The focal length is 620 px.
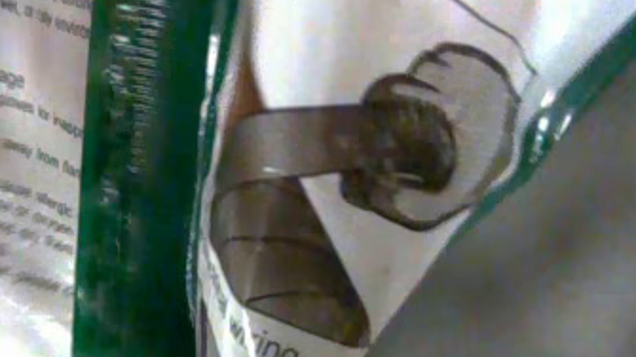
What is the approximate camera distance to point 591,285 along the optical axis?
0.129 meters

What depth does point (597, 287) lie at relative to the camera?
129 mm

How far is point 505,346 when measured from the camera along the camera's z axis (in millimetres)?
131

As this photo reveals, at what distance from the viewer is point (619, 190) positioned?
0.418 feet

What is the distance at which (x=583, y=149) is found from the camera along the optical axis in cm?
12.7

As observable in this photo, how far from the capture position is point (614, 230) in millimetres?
128

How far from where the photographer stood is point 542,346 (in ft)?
0.430
